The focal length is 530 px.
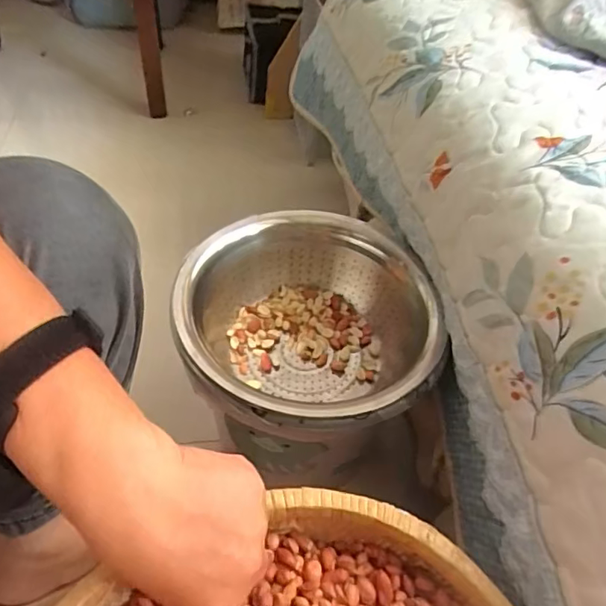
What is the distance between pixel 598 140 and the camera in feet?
1.346

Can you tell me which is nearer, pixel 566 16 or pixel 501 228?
pixel 501 228

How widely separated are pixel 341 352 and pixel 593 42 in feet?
1.295

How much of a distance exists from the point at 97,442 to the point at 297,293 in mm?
390

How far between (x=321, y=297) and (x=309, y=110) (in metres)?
0.388

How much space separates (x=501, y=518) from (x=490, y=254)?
0.198m

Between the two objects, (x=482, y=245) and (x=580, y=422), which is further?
(x=482, y=245)

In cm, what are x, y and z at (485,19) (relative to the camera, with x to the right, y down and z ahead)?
(20.4, -31.8, 58.9)

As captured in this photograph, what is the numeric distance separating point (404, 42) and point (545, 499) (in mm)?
499

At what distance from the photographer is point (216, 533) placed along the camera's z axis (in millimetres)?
265

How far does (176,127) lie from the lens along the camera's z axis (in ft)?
4.024

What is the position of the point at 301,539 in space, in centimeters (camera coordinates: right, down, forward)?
(-0.1, 16.1, 35.8)

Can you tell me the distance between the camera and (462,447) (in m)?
0.468

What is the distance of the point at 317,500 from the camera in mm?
343

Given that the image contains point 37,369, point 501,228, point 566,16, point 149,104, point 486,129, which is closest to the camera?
point 37,369

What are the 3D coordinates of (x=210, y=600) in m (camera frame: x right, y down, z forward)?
(-0.045, 0.147, 0.260)

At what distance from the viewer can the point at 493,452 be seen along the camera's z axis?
1.303 feet

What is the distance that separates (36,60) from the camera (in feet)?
4.717

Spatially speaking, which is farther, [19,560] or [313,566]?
[19,560]

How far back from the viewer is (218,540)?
0.264 meters

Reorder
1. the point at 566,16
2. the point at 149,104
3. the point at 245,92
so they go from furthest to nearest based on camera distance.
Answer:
the point at 245,92, the point at 149,104, the point at 566,16

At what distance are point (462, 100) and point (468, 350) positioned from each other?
236 mm

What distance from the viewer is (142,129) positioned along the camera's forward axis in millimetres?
1228
